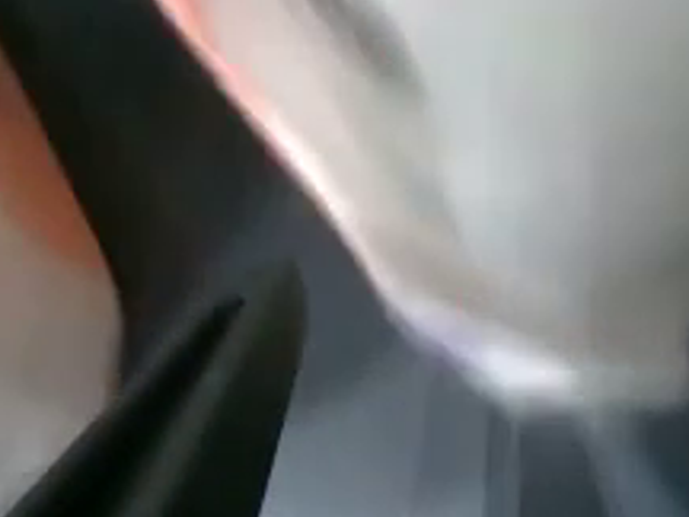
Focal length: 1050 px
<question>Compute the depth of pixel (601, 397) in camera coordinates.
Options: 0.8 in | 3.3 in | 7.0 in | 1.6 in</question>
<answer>7.0 in</answer>
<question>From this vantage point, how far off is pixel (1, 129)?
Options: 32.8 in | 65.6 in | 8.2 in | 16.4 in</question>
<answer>8.2 in</answer>
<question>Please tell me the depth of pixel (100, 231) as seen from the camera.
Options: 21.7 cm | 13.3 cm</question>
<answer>21.7 cm</answer>
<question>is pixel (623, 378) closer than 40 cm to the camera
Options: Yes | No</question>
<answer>Yes</answer>
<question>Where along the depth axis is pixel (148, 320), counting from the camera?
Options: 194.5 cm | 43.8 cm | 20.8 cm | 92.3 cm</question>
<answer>20.8 cm</answer>
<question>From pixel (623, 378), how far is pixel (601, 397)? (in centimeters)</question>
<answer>0.5 cm</answer>
